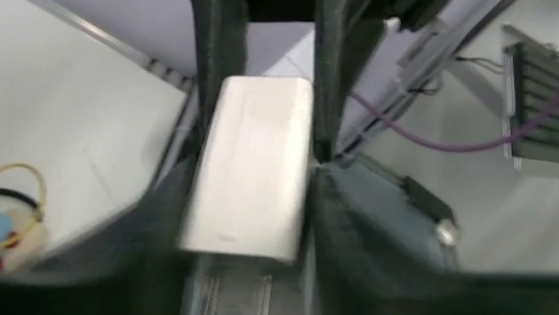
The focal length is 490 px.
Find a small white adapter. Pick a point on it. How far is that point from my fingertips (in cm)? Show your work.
Where the fingertips would meet: at (255, 175), depth ~ 14.9 cm
Small white adapter: at (249, 183), depth ~ 12.3 cm
Forward = object depth - fingertip depth = 12.3 - 14.9 = -2.6 cm
Right of the fingertips ~ 0.0 cm
Down from the fingertips ~ -0.1 cm
Total distance = sqrt(forward**2 + right**2 + down**2) = sqrt((-2.6)**2 + 0.0**2 + (-0.1)**2) = 2.6 cm
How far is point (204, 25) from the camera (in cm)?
14.3
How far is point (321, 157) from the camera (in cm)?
14.3
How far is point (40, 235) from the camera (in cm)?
44.5
